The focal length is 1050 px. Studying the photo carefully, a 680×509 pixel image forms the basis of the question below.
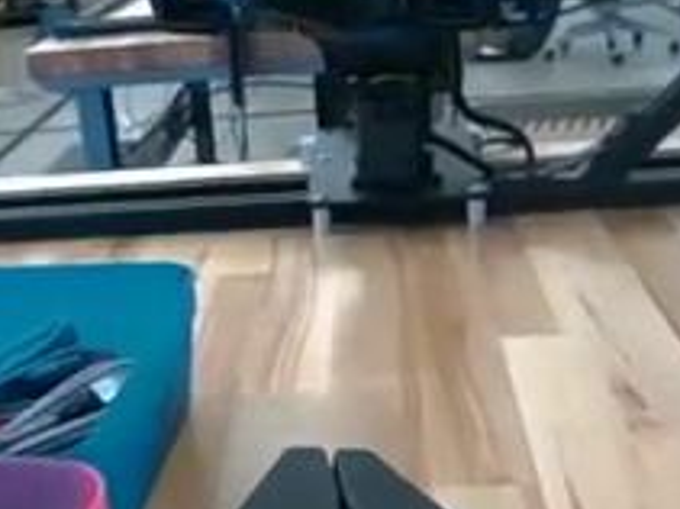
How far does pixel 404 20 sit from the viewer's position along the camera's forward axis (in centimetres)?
57.8

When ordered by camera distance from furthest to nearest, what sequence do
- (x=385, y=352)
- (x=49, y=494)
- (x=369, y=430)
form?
1. (x=385, y=352)
2. (x=369, y=430)
3. (x=49, y=494)

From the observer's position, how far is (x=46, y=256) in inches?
28.77

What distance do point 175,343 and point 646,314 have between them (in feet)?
0.90

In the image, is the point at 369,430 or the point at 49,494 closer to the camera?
the point at 49,494

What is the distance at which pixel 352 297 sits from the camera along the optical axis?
0.64 meters

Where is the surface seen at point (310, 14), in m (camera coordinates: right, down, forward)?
(-0.016, -0.120, 0.536)

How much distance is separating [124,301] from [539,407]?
204mm

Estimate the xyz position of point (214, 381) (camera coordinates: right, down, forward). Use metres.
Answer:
(-0.067, 0.067, 0.538)

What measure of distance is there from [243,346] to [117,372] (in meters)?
0.13

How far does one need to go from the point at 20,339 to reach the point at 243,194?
324 mm

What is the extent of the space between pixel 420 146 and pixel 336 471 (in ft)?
2.17

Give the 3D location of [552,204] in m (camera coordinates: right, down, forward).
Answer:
(0.149, -0.034, 0.770)

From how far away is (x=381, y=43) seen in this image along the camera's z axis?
715 millimetres

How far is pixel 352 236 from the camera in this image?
2.435 ft

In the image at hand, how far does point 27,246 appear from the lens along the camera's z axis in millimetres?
754

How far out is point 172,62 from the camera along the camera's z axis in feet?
5.79

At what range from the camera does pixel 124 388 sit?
15.15 inches

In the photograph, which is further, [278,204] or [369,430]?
[278,204]

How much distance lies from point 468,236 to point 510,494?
321 mm

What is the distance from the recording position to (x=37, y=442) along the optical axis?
1.363ft

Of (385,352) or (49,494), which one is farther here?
(385,352)

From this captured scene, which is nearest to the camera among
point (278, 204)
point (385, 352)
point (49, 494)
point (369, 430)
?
point (49, 494)
